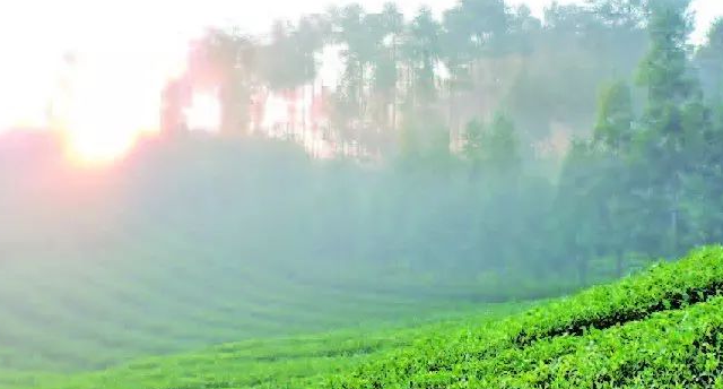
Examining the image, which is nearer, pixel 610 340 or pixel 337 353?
pixel 610 340

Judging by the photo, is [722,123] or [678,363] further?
[722,123]

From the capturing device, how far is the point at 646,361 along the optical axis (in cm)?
601

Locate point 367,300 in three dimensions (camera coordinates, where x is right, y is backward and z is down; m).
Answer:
(0.34, -41.76, 5.29)

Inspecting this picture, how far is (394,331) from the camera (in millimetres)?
26003

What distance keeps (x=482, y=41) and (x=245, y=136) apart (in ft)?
74.9

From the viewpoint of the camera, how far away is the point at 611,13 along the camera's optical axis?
7461 centimetres

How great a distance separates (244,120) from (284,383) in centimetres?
5533

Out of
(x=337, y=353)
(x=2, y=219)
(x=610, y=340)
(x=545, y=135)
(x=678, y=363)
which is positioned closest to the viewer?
(x=678, y=363)

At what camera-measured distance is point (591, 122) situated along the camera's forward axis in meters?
70.4

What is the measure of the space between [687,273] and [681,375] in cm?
469

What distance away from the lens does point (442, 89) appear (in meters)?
78.2

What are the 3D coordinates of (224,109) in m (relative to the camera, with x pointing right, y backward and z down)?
(-11.58, -70.92, -7.24)

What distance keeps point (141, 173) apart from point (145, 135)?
4703mm

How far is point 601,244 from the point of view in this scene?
46.8 m

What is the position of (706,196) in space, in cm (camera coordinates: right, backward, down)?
(1905, -4500, 9)

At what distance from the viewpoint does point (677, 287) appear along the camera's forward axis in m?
9.50

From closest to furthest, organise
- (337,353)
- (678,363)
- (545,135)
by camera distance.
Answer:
1. (678,363)
2. (337,353)
3. (545,135)

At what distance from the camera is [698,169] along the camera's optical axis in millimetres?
46470

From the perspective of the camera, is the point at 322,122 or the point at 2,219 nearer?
the point at 2,219

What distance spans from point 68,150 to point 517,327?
5839 centimetres

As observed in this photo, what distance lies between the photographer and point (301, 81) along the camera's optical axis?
74469 millimetres

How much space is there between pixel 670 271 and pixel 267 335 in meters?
25.3
